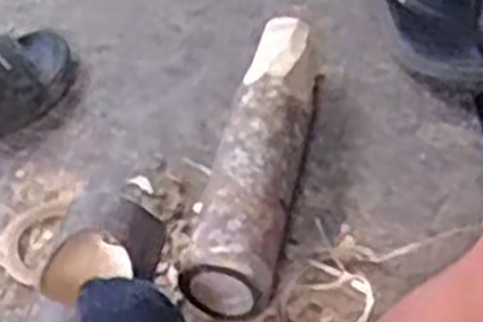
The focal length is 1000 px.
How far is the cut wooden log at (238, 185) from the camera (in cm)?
93.6
